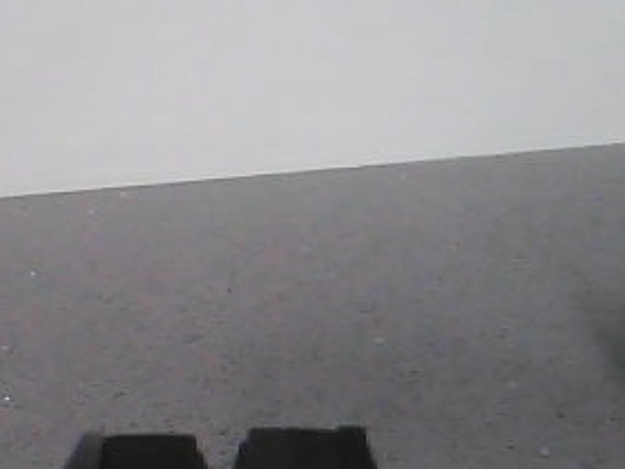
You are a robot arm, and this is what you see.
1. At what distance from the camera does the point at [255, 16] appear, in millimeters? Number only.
678
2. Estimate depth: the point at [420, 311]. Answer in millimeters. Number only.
487
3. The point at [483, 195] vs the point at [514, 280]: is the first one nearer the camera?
No
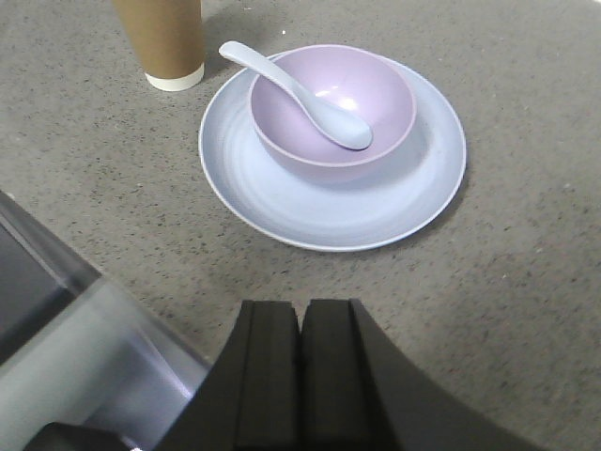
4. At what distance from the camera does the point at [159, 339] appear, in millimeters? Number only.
323
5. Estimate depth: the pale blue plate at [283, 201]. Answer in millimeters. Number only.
383
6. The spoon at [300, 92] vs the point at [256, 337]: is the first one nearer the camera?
No
